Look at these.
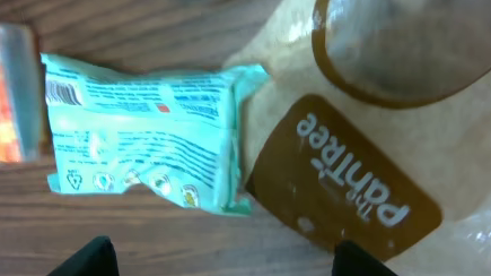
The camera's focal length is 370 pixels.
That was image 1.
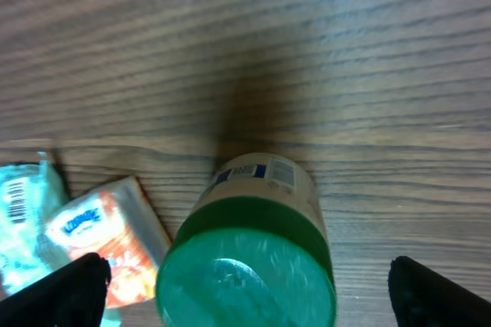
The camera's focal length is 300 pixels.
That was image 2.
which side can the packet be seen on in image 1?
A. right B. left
B
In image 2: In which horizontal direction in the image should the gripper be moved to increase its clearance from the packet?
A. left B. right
B
